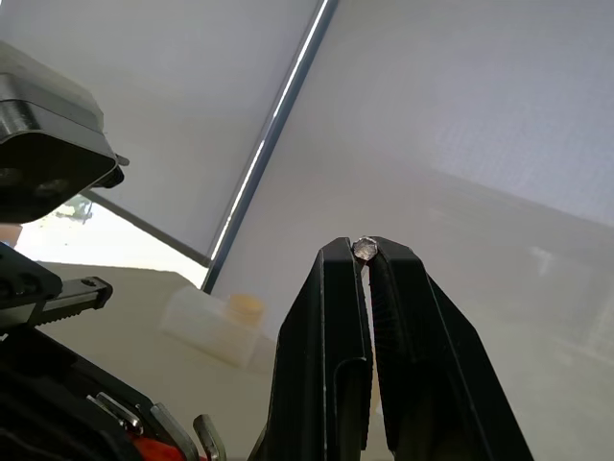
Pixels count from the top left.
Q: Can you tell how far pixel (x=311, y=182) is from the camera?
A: 0.899 meters.
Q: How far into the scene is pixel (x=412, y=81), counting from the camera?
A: 0.818 meters.
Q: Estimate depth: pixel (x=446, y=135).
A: 0.794 meters.
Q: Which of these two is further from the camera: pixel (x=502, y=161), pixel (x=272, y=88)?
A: Pixel (x=272, y=88).
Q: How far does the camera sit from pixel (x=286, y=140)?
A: 0.917 meters.
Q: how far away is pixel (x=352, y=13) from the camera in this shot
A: 0.860 meters.
